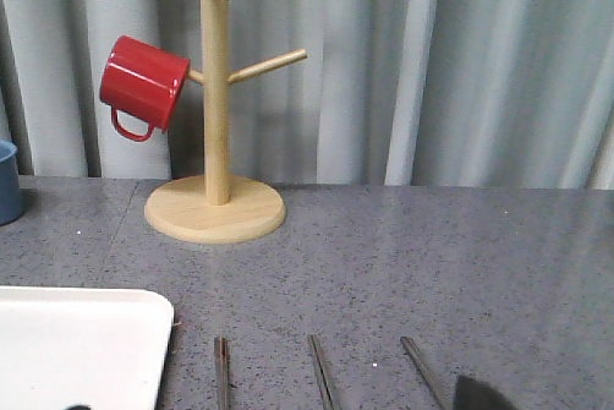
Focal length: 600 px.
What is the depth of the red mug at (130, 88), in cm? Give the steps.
Actual span ≈ 7.0 cm
Opposite edges: (102, 77), (176, 106)
Span in pixels = √((176 - 102)² + (106 - 77)²) = 79 px
Distance from the camera = focal length × actual span / span in pixels = 600 × 7.0 / 79 = 53.2 cm
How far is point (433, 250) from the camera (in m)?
0.591
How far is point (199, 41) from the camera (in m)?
0.666
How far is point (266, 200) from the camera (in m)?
0.648
